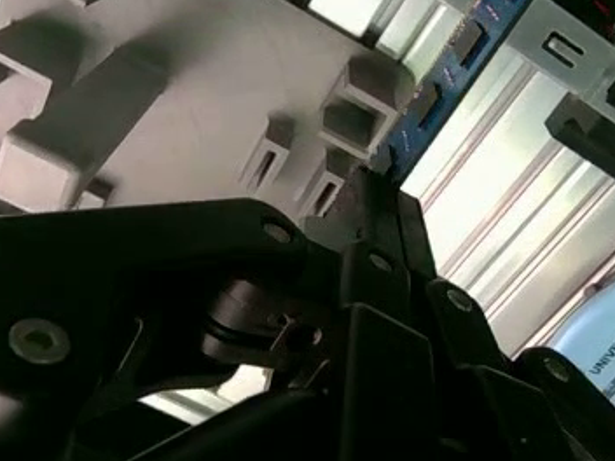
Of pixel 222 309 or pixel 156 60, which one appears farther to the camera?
pixel 156 60

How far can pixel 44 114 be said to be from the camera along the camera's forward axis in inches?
10.43

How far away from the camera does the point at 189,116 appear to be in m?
0.380

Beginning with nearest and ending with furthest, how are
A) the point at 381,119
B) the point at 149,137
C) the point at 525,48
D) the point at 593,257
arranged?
the point at 525,48
the point at 381,119
the point at 149,137
the point at 593,257

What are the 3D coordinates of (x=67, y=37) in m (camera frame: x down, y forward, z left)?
(-0.099, 0.364, 0.124)

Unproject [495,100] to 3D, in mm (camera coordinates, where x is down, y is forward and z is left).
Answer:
(-69, 370, -100)

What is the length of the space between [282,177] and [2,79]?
0.156 m

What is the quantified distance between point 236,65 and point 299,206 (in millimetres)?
84

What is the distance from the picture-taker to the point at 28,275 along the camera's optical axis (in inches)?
3.19

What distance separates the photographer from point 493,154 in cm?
38.5

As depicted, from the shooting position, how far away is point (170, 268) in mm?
95

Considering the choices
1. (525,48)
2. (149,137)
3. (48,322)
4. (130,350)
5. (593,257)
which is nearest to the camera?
(48,322)

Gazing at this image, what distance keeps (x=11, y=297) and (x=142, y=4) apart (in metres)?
0.305

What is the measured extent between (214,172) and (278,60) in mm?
74

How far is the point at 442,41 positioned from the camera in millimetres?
357

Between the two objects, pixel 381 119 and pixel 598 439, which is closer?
pixel 598 439

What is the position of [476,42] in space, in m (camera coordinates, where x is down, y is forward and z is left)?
(-0.042, 0.157, -0.038)

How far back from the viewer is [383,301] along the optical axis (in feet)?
0.358

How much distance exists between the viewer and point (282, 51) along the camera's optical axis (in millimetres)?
360

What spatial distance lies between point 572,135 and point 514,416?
16.4 cm

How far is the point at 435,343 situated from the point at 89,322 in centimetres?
5.7

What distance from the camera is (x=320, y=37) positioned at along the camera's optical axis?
0.355 meters

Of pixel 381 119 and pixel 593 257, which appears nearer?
pixel 381 119
